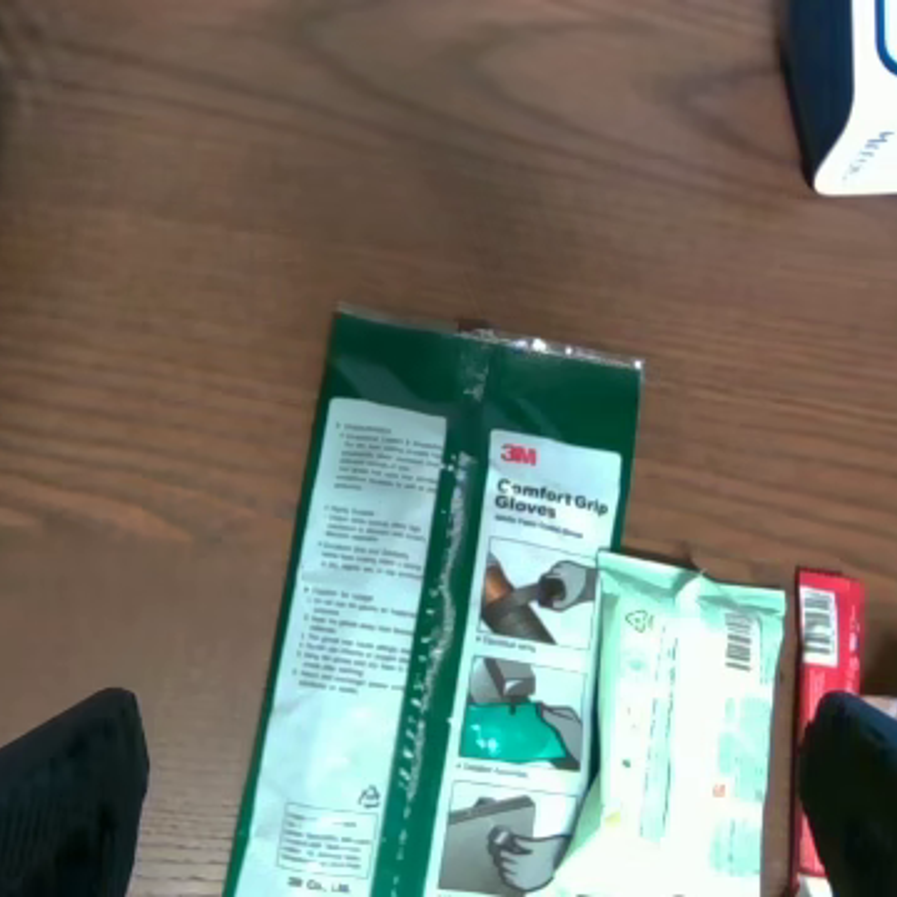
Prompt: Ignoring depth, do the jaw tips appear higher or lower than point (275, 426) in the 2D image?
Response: lower

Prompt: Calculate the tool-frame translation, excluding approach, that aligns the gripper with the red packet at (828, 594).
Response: 0.160 m right; 0.142 m down

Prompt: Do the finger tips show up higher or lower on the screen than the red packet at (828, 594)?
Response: lower

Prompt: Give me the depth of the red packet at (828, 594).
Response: about 0.356 m

